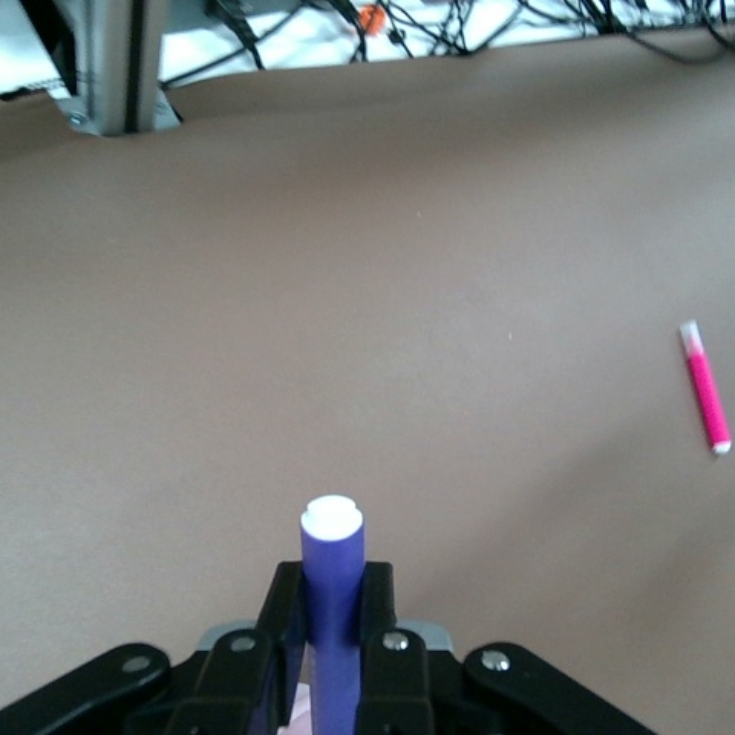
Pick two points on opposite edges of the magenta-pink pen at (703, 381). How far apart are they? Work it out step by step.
Actual span ≈ 13.9 cm
Opposite edges: (687, 321), (724, 454)
Span in pixels = √((724 - 687)² + (454 - 321)²) = 138 px
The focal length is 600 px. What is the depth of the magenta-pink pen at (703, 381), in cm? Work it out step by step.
Distance = focal length · actual span / span in pixels = 600 · 13.9 / 138 = 60.4 cm
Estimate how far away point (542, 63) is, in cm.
69.2
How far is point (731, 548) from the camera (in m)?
0.512
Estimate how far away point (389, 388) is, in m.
0.438
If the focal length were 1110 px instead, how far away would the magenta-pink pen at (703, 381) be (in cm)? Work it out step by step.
Distance = focal length · actual span / span in pixels = 1110 · 13.9 / 138 = 111.8 cm
